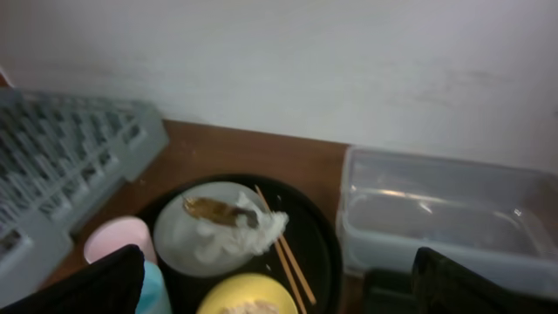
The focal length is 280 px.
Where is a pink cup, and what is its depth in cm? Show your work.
Location: (125, 230)
Endpoints: (88, 239), (151, 240)
Size in the image = sqrt((151 - 88)^2 + (240 - 239)^2) = 63 px
True size: about 8.0 cm
Distance from the camera = focal length * true size / size in the image = 280 * 8.0 / 63 = 35.6 cm
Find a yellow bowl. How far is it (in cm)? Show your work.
Location: (248, 287)
Endpoints: (208, 293), (289, 293)
Size in the image = 289 - 208 = 81 px
True size: about 9.9 cm
Distance from the camera = focal length * true size / size in the image = 280 * 9.9 / 81 = 34.2 cm
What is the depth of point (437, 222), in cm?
47.7
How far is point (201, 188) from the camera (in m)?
0.529
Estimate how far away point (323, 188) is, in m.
0.554
